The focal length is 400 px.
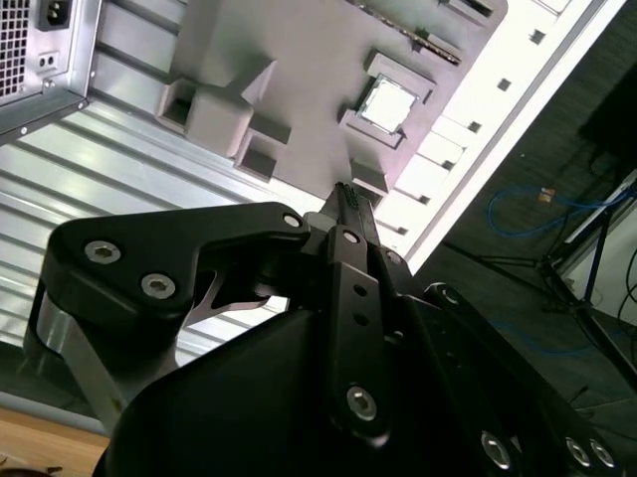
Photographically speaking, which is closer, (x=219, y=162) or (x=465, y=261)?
(x=219, y=162)

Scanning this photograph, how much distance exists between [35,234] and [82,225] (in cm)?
42.4

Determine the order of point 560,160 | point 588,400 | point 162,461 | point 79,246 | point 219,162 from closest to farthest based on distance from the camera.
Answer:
point 162,461 < point 79,246 < point 219,162 < point 560,160 < point 588,400

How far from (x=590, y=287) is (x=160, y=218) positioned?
1.28 metres

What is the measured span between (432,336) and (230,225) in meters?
0.06

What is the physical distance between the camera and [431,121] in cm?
33.6

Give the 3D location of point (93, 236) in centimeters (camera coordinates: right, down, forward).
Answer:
(-4.4, 0.0, 7.7)

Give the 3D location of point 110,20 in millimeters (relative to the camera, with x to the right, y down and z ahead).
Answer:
(-164, -171, 309)

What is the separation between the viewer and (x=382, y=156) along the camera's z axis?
0.35 metres

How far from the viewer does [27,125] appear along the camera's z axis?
0.27 m

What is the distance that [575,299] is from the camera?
1100 mm

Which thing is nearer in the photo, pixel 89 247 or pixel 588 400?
pixel 89 247

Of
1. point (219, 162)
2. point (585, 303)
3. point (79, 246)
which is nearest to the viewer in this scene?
point (79, 246)

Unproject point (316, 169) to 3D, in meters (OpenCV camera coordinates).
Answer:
(-0.001, -0.061, 0.363)

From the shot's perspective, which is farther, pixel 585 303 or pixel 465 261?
pixel 465 261

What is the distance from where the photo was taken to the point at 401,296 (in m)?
0.11

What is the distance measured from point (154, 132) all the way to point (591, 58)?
1225mm

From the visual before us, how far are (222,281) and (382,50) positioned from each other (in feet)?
0.87

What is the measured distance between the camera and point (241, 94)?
0.22m

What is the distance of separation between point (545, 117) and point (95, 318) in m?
1.36

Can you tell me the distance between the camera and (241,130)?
0.675 ft

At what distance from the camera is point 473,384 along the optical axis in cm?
8.2

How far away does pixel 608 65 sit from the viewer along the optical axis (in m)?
1.08
